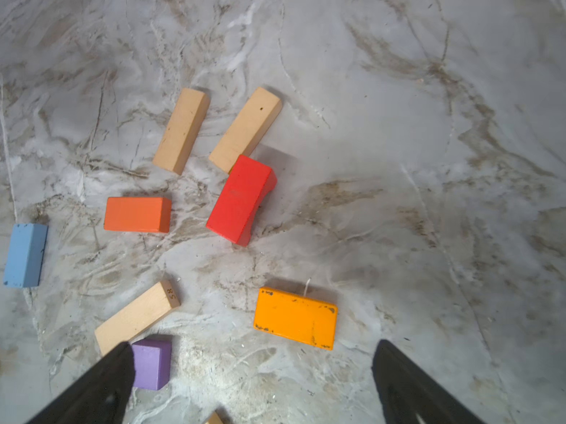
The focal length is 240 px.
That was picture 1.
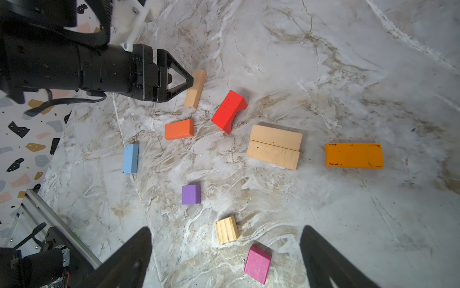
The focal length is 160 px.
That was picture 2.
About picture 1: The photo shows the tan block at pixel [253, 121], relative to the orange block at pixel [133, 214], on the right.
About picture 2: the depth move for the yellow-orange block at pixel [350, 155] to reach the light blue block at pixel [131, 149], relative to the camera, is farther
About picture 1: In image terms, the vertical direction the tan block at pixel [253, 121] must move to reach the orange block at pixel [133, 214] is down.
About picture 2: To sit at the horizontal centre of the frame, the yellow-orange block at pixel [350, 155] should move left.
